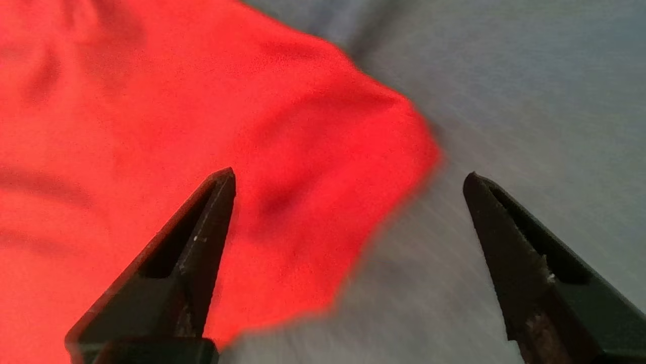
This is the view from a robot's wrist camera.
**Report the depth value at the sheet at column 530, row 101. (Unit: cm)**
13.0

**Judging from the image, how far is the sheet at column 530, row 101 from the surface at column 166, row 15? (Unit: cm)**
16.1

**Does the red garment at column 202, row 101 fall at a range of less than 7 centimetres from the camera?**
nope

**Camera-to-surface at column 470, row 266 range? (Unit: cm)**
14.6

